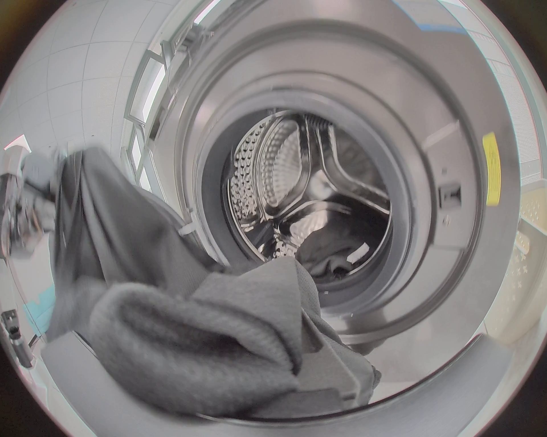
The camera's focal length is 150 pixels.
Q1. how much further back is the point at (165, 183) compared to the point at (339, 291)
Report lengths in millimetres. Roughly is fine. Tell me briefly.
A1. By about 108 mm.

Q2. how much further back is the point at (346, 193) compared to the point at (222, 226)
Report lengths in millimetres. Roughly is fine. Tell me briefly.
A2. By about 89 mm.

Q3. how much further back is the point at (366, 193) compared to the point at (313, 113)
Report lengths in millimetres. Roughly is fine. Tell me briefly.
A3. By about 246 mm.

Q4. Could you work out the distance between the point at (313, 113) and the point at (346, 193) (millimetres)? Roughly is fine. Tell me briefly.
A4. Straight line: 315 mm.

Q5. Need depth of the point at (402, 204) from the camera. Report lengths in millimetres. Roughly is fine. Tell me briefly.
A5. Roughly 100 mm.

